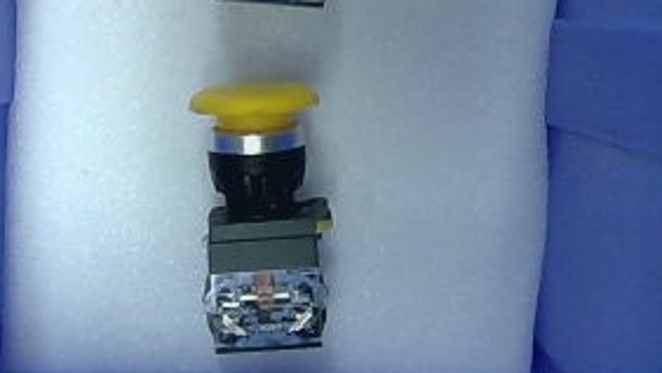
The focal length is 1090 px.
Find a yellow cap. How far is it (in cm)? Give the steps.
Position in the image: (254, 106)
Edges: (191, 107), (311, 107)
Apparent span = 311 − 191 = 120 px
True span ≈ 3.5 cm
Distance from the camera = focal length × true span ÷ apparent span = 1090 × 3.5 ÷ 120 = 31.8 cm
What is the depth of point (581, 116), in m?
0.31
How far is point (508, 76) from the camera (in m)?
0.34
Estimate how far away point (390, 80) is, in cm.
34.5
